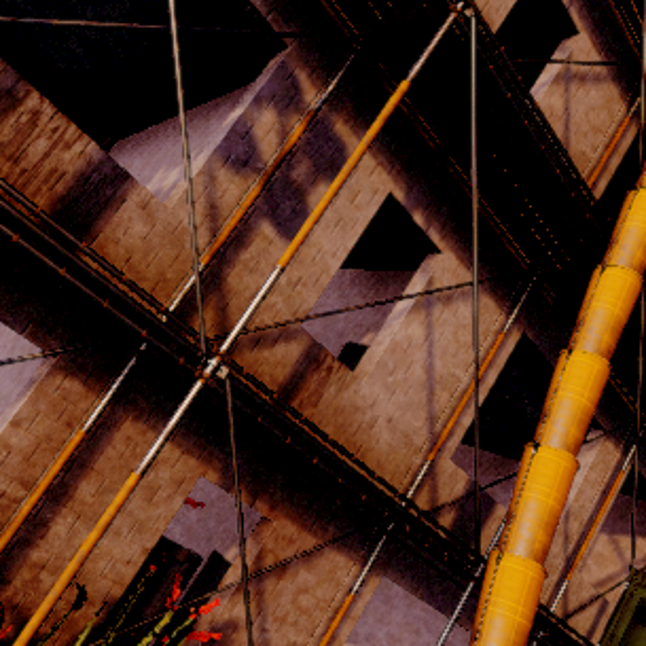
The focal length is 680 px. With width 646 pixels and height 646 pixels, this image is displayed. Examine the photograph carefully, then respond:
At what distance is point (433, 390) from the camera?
353 inches

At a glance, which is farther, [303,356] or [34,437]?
[303,356]

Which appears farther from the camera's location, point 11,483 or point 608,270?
point 608,270

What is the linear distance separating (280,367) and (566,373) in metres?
3.08

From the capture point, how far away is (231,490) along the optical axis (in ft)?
24.3

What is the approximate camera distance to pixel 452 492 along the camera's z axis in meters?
9.33

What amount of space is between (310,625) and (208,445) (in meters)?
2.82

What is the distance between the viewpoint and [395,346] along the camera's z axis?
853cm

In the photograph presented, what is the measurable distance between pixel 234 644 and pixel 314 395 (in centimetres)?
302

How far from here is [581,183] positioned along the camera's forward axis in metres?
7.56

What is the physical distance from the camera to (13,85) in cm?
594

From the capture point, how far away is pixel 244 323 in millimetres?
5350

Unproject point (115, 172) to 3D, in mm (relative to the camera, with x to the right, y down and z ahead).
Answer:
(-1936, -1377, 6458)

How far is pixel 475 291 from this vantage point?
6708 mm

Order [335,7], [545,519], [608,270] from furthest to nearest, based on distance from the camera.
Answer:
1. [335,7]
2. [608,270]
3. [545,519]

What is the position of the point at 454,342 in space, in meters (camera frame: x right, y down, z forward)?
(1.77, 0.29, 9.10)

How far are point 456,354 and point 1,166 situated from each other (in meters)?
5.85

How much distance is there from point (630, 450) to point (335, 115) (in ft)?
25.2

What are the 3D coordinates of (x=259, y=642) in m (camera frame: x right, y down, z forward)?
(-0.75, 3.79, 7.75)

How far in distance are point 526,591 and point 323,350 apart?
364 cm

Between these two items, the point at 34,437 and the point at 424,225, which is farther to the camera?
the point at 424,225

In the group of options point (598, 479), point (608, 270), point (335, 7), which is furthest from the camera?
point (598, 479)

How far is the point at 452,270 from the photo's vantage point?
8.97 meters
